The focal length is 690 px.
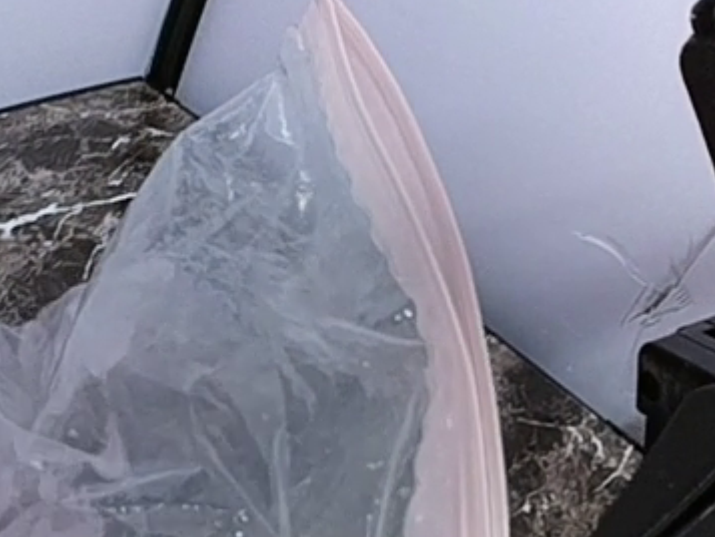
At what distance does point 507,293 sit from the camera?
69.0cm

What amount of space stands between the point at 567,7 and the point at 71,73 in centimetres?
50.0

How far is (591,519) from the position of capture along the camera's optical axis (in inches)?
19.29

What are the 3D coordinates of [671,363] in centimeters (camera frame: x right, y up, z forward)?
(7.0, -2.0, 14.2)

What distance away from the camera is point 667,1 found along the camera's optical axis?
52.1cm

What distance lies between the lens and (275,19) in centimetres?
72.4

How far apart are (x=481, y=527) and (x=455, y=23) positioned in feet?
1.959

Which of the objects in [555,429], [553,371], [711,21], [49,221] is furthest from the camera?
[553,371]

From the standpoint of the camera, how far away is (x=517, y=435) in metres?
0.533

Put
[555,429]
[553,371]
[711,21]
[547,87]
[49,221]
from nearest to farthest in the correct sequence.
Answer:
[711,21], [49,221], [555,429], [547,87], [553,371]

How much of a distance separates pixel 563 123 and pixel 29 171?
472 millimetres

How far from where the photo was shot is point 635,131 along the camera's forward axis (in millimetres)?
574

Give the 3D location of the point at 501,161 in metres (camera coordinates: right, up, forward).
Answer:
(0.138, 0.104, 0.648)

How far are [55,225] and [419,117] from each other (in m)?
0.362

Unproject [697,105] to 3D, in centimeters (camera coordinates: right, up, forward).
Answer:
(5.5, 2.8, 10.1)

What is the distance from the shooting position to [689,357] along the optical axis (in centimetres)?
13.8

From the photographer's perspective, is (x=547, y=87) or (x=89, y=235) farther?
(x=547, y=87)

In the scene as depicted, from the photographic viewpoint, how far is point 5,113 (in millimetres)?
592

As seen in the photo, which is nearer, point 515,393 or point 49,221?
point 49,221

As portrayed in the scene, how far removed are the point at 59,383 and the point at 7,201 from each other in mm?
197

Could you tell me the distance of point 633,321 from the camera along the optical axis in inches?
24.80

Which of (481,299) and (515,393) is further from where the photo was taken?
(481,299)

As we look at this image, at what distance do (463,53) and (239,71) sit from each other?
0.901 ft
